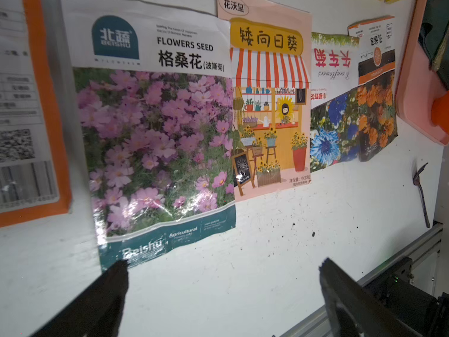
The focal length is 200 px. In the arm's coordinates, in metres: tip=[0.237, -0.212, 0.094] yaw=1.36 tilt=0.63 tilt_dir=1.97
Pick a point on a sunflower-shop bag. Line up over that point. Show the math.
Sunflower-shop bag: pixel (269, 103)
Spot straight below the gripper: (174, 210)
Error right in the picture ≈ 0.097 m
Error up in the picture ≈ 0.083 m
Picture right, in the arm's axes = (cos(yaw), sin(yaw)) = (cos(1.36), sin(1.36)) = (0.209, 0.978)
Picture up, in the arm's axes = (-sin(yaw), cos(yaw)) = (-0.978, 0.209)
Move = error right × picture right + error up × picture up = 0.097 × (0.209, 0.978) + 0.083 × (-0.978, 0.209) = (-0.061, 0.112) m
Goal = tip + move = (0.237, -0.212) + (-0.061, 0.112) = (0.176, -0.100) m
Length of the move = √((-0.061)² + 0.112²) = 0.128 m
Lined up already (within 0.02 m)? 0.128 ≥ 0.02, so no
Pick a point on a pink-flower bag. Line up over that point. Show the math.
Pink-flower bag: pixel (155, 140)
Spot straight below the gripper: (174, 210)
Error right in the picture ≈ -0.012 m
Error up in the picture ≈ 0.053 m
Picture right, in the arm's axes = (cos(yaw), sin(yaw)) = (cos(1.36), sin(1.36)) = (0.209, 0.978)
Picture up, in the arm's axes = (-sin(yaw), cos(yaw)) = (-0.978, 0.209)
Move = error right × picture right + error up × picture up = -0.012 × (0.209, 0.978) + 0.053 × (-0.978, 0.209) = (-0.054, -0.001) m
Goal = tip + move = (0.237, -0.212) + (-0.054, -0.001) = (0.183, -0.213) m
Length of the move = √((-0.054)² + (-0.001)²) = 0.054 m
Lined up already (within 0.02 m)? 0.054 ≥ 0.02, so no
